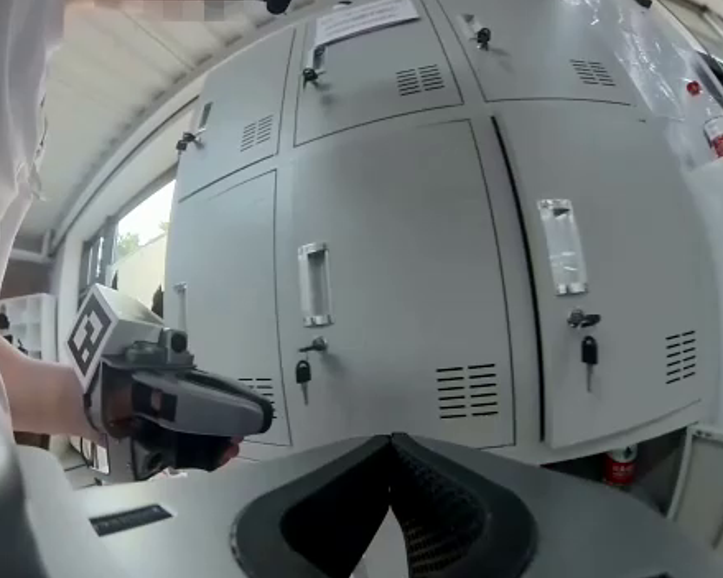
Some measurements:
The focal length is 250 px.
range delta the surface at column 267, row 117 minus the surface at column 321, row 183 = 6.4 centimeters.
distance from camera to the surface at column 494, row 376 = 24.0 centimeters.
the surface at column 410, row 180 z distance from camera = 30.1 centimeters.
the surface at column 415, row 178 to the surface at column 321, row 183 straight line = 13.1 centimeters.
the surface at column 588, row 224 or the surface at column 415, row 178 farther away = The surface at column 415, row 178.
the surface at column 532, row 111 depth estimate = 25.3 centimeters.
